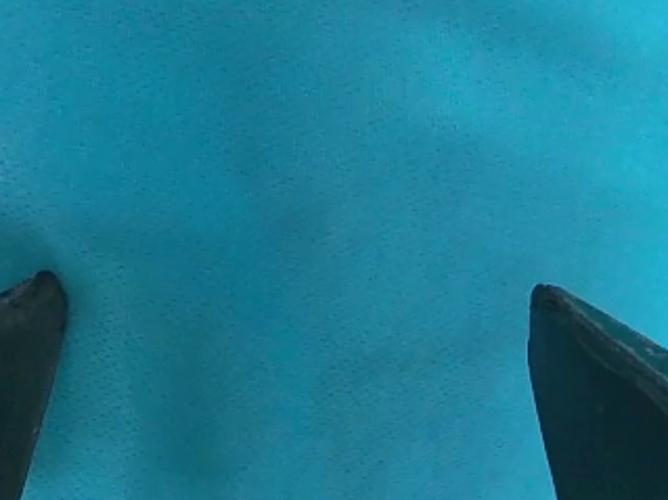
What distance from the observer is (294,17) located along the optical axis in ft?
0.477

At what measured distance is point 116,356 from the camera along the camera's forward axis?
153mm

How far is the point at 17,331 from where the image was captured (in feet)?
0.422

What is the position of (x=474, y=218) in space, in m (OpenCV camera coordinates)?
(0.029, -0.007, 0.171)

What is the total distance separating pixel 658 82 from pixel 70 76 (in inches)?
4.73

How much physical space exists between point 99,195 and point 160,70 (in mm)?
25

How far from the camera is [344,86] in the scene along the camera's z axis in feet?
0.501

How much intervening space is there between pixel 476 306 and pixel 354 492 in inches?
1.85

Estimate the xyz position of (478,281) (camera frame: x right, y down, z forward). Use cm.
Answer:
(3.0, 0.6, 17.4)

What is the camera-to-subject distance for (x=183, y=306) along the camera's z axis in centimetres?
15.4

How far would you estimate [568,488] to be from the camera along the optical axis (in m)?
0.126

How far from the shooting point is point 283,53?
147 mm

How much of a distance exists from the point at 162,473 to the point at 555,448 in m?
0.076

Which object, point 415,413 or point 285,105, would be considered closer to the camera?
point 285,105

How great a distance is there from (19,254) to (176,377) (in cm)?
3.7

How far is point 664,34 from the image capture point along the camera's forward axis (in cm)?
17.0

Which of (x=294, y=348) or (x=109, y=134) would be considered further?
(x=294, y=348)

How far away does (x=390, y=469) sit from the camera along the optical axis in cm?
17.8

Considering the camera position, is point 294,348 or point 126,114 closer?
point 126,114

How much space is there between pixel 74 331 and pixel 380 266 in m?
0.060

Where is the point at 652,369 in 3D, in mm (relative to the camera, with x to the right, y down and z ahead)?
(39, 15, 101)
